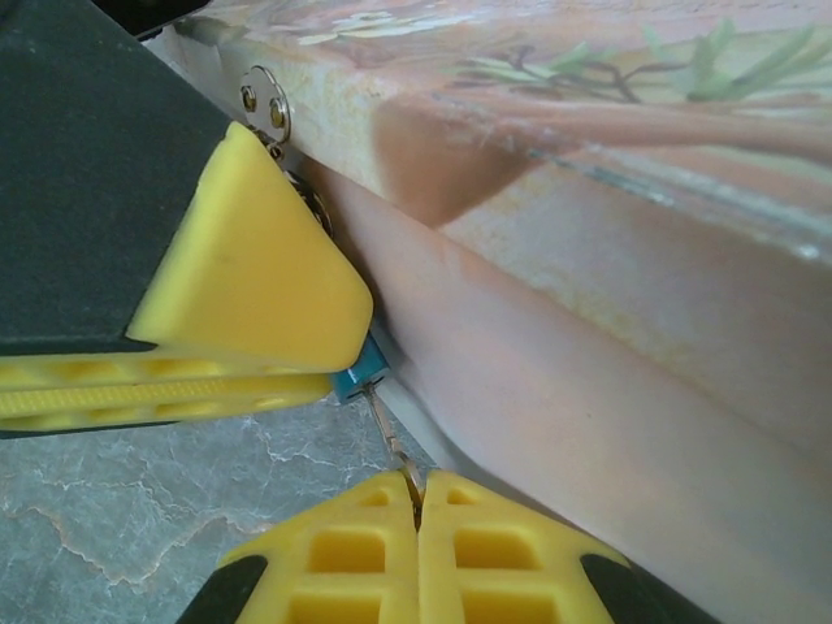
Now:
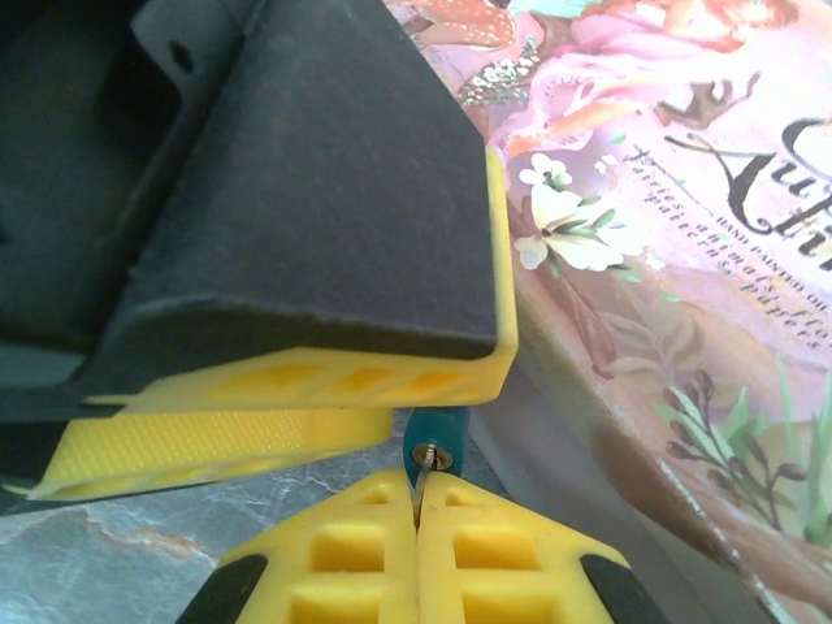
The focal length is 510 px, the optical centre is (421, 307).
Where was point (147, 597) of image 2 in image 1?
hidden
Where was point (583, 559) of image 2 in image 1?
on the gripper
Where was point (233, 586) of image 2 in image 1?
on the gripper
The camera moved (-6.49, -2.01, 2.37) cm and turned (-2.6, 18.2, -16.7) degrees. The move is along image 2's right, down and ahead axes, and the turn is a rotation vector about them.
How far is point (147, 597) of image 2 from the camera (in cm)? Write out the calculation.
Same point in image 1: hidden, so can't triangulate
Depth: about 14.6 cm
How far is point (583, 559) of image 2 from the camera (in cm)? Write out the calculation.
Same point in image 1: it moves with the camera, so can't triangulate
Depth: about 6.3 cm
